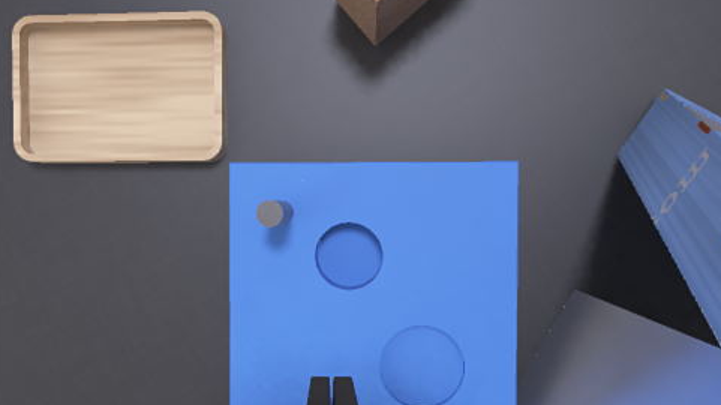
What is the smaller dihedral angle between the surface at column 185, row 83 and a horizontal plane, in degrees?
roughly 0 deg
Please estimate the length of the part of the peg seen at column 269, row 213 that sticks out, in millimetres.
roughly 31 mm
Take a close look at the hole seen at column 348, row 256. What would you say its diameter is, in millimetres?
roughly 23 mm
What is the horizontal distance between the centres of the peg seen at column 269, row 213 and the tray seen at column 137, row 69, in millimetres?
roughly 86 mm
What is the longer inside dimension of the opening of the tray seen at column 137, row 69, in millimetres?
roughly 80 mm
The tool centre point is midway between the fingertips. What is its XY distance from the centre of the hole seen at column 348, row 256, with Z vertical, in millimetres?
roughly 27 mm
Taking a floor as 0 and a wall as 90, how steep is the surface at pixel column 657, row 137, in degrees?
roughly 90 deg
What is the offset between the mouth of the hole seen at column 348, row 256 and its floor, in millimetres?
roughly 12 mm
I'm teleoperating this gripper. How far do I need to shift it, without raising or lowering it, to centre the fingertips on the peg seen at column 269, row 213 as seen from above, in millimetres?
roughly 47 mm
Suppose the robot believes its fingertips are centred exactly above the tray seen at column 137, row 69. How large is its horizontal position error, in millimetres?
roughly 130 mm
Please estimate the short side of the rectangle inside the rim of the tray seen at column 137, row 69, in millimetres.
roughly 52 mm
